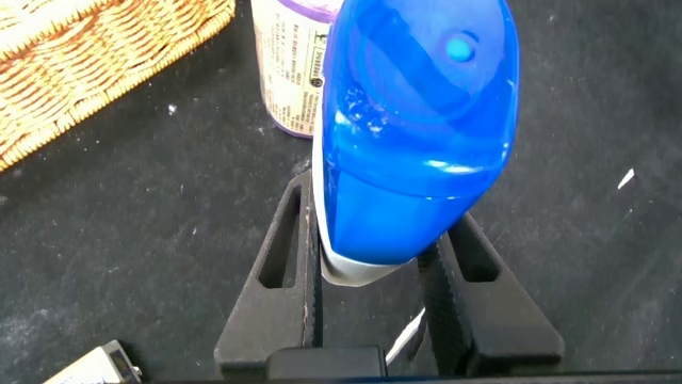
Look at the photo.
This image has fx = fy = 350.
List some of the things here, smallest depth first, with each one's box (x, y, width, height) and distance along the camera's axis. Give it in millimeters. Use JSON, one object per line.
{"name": "white labeled container", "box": [251, 0, 92, 138], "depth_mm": 132}
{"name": "wicker basket", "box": [0, 0, 234, 171], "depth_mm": 169}
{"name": "white scrap", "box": [386, 308, 39, 57], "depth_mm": 203}

